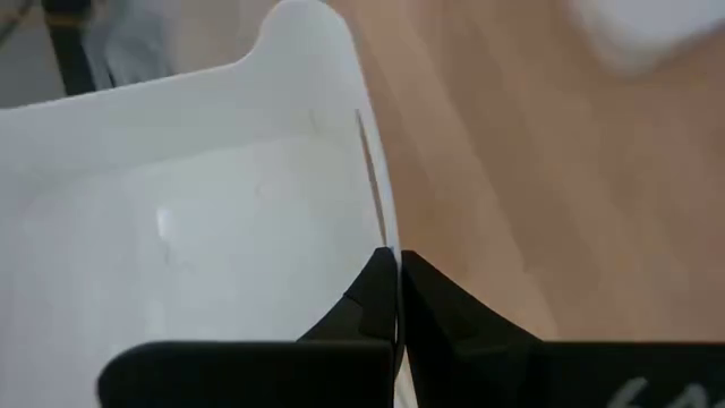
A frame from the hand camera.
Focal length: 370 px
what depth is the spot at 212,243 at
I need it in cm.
20.0
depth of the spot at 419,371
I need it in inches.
3.2
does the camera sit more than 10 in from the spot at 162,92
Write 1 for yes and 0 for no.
0
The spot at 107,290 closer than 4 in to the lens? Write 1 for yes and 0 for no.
0
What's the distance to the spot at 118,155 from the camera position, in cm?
20.4
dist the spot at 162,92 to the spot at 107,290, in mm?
115
